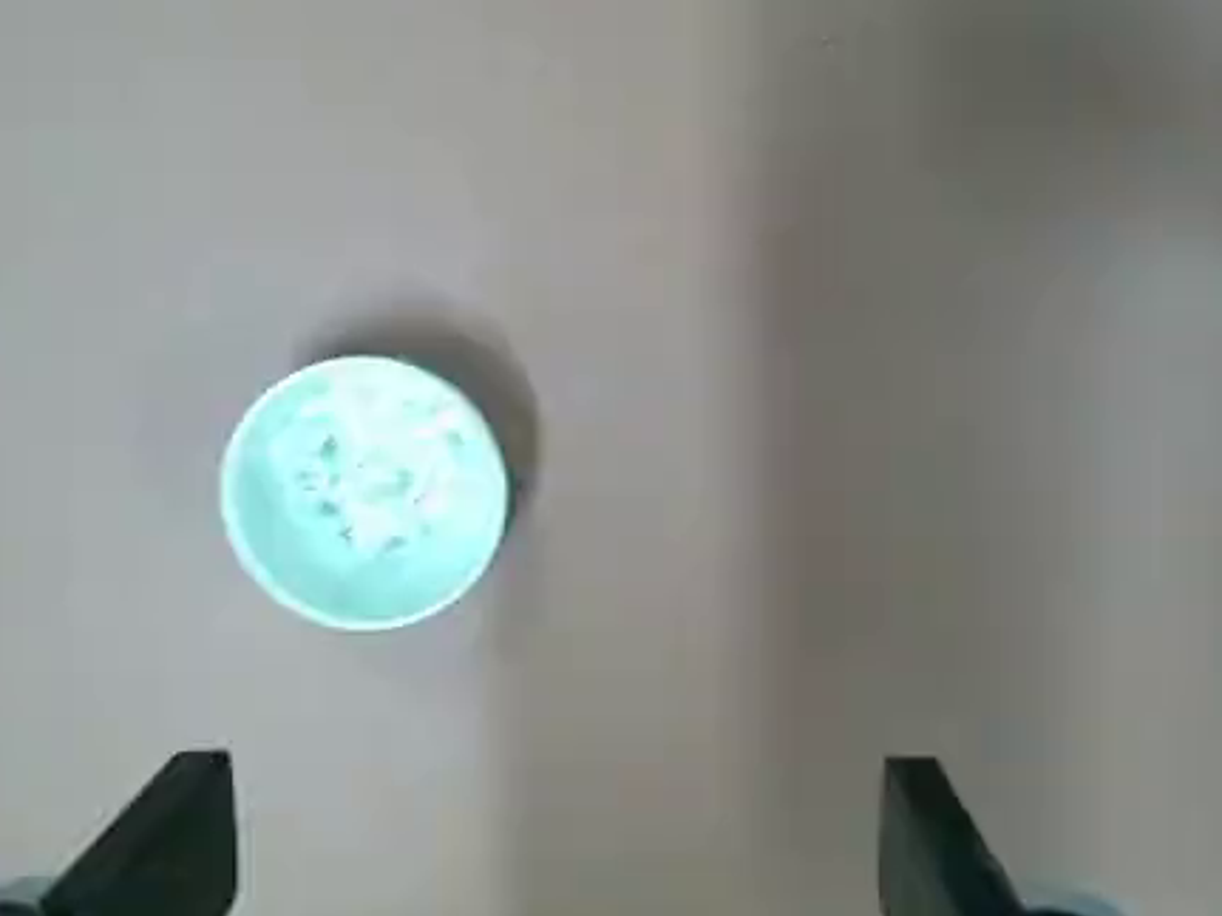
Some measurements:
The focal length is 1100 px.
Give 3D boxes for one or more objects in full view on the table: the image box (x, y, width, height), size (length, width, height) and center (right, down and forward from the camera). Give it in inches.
1. mint green cup: [221, 354, 289, 278], [5.3, 5.3, 1.5], [-4.9, 0.7, 22.2] in

